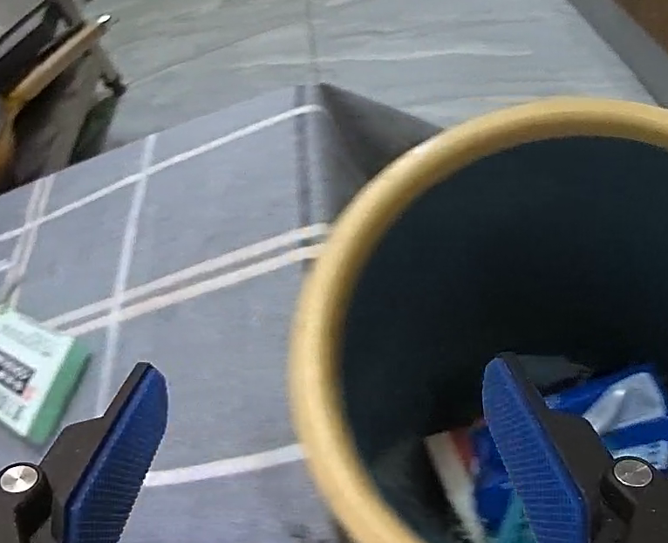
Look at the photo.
Along the optical axis, pixel (580,50) is offset behind pixel (322,518) by 0.459 metres.
Along the optical axis, pixel (489,280) is offset behind pixel (341,474) by 0.142 metres.
Along the optical axis, pixel (12,198) is offset behind pixel (276,103) by 0.059 metres.
The depth at pixel (99,211) is 0.391 metres.
The direct distance between pixel (276,103) and pixel (580,50) works out to 0.524 metres.
Straight-line distance, pixel (341,474) to pixel (99,211): 0.300 metres.
A string stretched from pixel (489,280) to pixel (12,198) would measure 0.436 metres.
